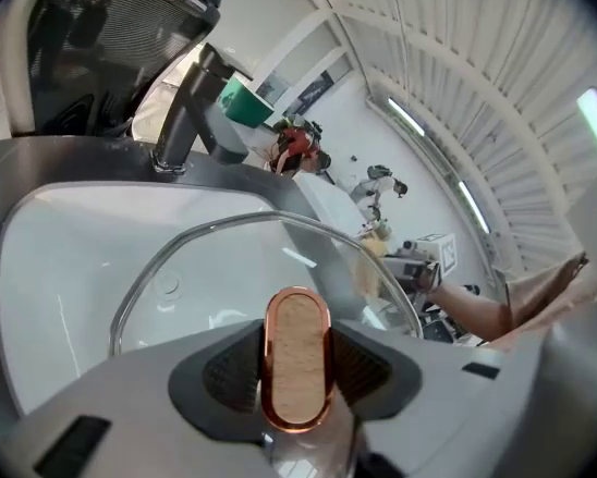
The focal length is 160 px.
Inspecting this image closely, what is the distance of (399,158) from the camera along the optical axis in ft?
10.810

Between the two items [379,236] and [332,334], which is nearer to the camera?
[332,334]

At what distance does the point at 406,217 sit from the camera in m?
3.407

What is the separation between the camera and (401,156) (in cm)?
325.6

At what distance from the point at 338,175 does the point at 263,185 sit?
13.430ft

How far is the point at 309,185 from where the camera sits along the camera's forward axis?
4.367 feet

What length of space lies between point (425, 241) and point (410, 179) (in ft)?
13.236

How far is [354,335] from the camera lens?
82mm

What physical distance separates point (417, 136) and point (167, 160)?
4.508 metres

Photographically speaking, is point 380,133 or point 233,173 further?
point 380,133

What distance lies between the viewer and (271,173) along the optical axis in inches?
17.68

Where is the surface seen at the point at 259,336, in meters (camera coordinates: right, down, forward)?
(-0.024, 0.063, 0.094)

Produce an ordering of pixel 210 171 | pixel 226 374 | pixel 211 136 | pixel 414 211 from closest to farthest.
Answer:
pixel 226 374, pixel 211 136, pixel 210 171, pixel 414 211

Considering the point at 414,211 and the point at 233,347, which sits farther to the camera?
the point at 414,211

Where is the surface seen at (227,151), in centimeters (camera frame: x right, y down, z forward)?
(-6.2, -7.7, 12.7)

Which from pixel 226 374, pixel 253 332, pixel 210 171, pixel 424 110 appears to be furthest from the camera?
pixel 424 110

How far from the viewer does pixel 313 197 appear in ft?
4.336

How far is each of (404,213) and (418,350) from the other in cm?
418.2

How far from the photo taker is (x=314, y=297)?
10.6 cm

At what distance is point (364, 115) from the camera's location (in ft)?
11.157

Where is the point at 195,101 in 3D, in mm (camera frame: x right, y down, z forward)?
(-109, -148, 127)

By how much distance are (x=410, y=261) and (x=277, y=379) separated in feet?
0.818

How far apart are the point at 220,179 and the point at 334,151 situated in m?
4.374
